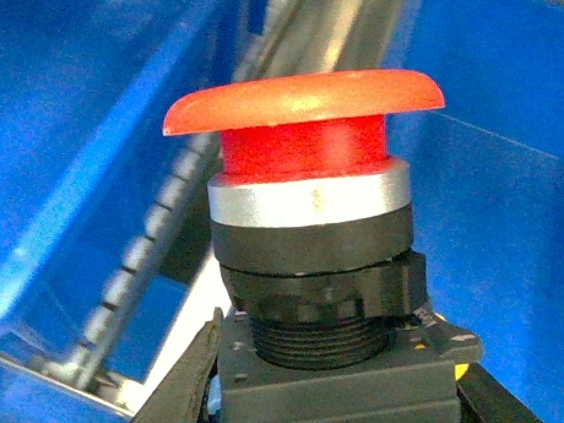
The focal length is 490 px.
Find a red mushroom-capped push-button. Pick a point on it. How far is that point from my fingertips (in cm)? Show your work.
Where the fingertips would meet: at (317, 334), depth ≈ 10.0 cm
Red mushroom-capped push-button: at (298, 126), depth ≈ 6.6 cm
Forward = object depth - fingertip depth = 6.6 - 10.0 = -3.4 cm
Right of the fingertips ≈ -0.5 cm
Down from the fingertips ≈ -3.6 cm
Total distance = √(forward² + right² + down²) = √((-3.4)² + (-0.5)² + (-3.6)²) = 5.0 cm
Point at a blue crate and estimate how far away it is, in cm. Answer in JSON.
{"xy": [541, 168], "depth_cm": 55.9}
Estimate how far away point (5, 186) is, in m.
0.459
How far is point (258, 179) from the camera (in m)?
0.068
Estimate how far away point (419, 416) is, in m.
0.068
